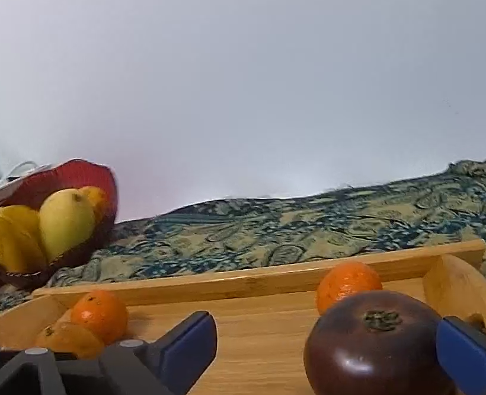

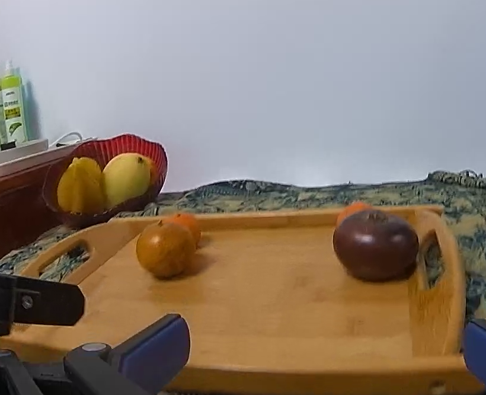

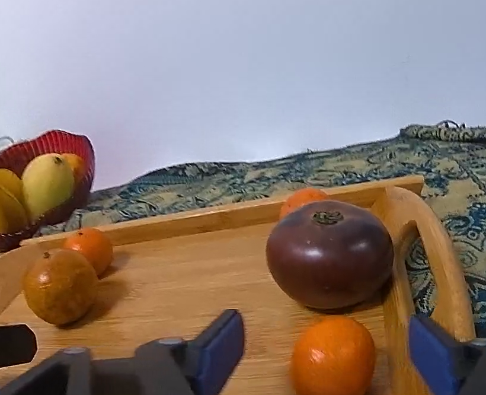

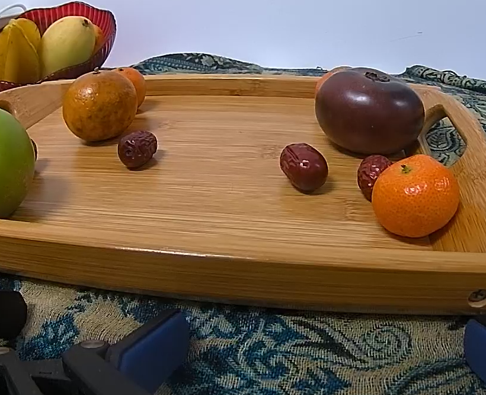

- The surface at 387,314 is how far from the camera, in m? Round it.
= 0.15
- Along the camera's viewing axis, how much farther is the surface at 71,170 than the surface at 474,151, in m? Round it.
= 0.07
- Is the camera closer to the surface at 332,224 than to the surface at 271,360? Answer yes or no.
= No.
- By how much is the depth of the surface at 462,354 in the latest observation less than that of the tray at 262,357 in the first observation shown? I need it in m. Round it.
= 0.10
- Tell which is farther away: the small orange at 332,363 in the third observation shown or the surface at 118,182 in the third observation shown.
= surface at 118,182 in the third observation shown
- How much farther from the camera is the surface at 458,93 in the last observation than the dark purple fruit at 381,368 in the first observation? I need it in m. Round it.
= 0.31
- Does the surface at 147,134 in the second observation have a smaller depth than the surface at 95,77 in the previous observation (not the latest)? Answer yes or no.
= No.
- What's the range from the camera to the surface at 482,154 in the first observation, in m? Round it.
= 0.55
